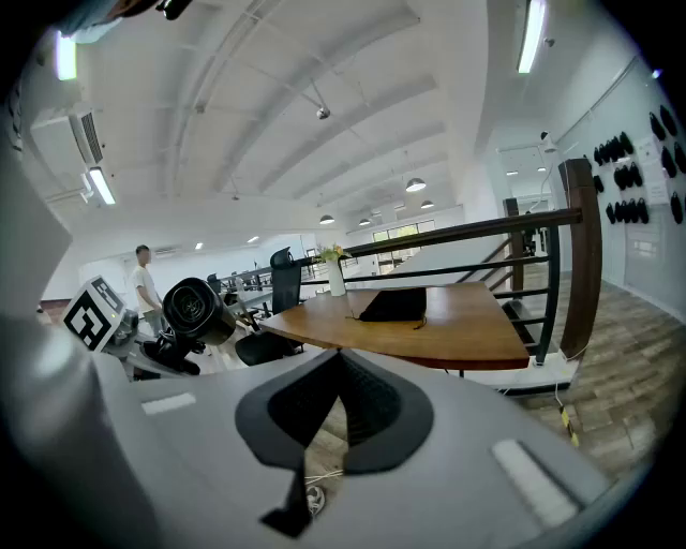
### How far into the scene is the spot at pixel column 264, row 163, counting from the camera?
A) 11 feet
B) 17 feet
A

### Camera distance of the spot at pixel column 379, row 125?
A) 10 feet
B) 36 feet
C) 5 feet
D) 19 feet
A

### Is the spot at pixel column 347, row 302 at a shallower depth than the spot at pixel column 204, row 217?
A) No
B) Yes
B

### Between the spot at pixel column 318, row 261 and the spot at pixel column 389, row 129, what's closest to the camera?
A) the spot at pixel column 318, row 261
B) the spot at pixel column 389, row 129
A

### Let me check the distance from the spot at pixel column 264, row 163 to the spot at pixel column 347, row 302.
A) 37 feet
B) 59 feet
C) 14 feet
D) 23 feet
C

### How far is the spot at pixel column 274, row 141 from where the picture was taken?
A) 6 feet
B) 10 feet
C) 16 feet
B

